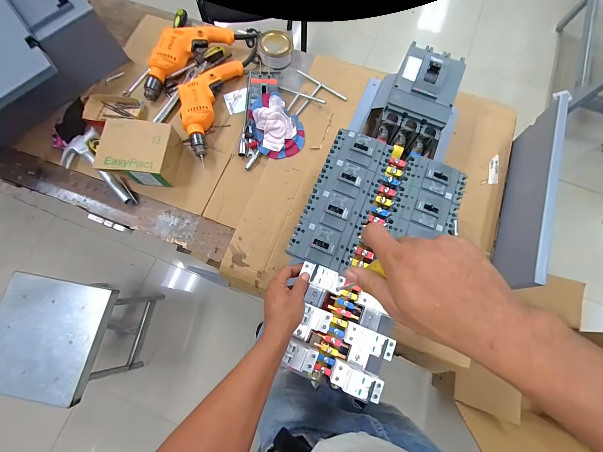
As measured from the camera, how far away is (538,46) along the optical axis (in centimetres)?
171.8

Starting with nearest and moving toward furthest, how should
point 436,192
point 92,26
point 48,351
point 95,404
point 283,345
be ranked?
point 283,345
point 436,192
point 92,26
point 48,351
point 95,404

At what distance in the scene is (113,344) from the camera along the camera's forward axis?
3.958ft

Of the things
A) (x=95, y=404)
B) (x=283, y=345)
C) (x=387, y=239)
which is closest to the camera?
(x=387, y=239)

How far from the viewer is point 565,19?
176.0 centimetres

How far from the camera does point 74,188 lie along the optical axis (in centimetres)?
70.2

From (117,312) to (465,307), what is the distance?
4.678ft

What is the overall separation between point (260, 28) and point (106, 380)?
226.6 centimetres

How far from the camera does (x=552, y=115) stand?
628mm

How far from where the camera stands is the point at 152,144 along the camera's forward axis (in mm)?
628

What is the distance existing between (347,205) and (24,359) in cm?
118.2

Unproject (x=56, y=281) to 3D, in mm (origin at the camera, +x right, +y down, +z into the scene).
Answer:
(-874, 199, 926)

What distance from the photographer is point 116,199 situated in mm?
693

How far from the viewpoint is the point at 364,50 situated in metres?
1.88

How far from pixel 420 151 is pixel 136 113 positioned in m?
0.80

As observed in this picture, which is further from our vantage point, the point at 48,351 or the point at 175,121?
the point at 48,351

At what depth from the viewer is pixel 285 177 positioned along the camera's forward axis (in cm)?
71.0

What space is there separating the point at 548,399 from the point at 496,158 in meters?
0.75

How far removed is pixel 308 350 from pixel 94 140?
2.513ft

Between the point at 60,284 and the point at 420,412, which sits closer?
the point at 60,284

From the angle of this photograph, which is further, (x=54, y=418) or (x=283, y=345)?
(x=54, y=418)

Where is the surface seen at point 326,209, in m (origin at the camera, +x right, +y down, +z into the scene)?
(0.049, -0.033, 0.513)

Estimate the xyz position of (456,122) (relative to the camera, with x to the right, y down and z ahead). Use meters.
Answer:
(0.460, -0.307, 0.770)
